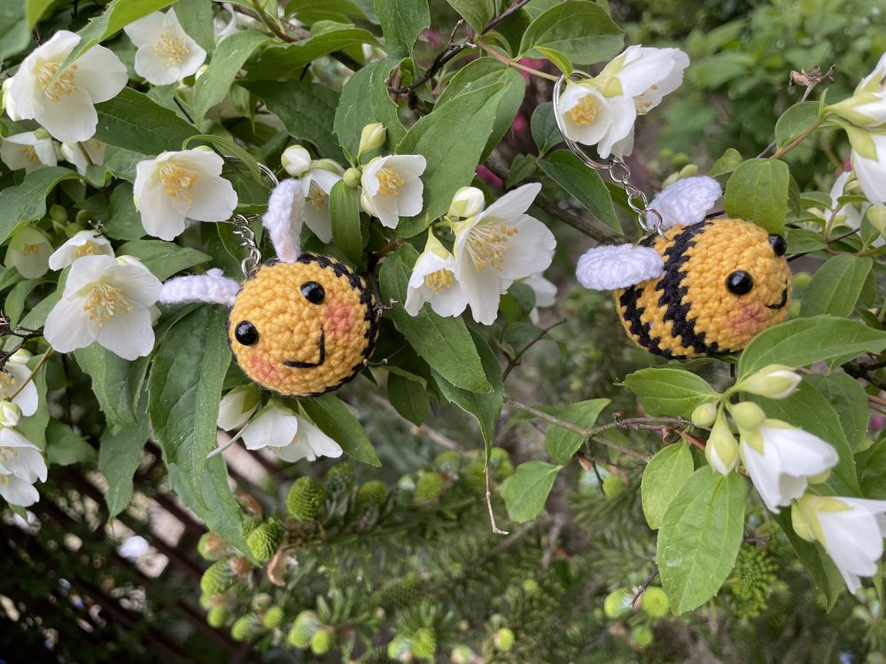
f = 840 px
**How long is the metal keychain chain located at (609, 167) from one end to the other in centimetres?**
About 5.9 cm

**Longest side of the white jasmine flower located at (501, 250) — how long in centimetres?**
About 4.3 cm

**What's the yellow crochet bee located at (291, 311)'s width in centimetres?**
About 4.0 cm

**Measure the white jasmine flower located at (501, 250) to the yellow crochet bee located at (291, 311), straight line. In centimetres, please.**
About 6.4 cm

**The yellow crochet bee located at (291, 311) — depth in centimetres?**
About 22.9 cm

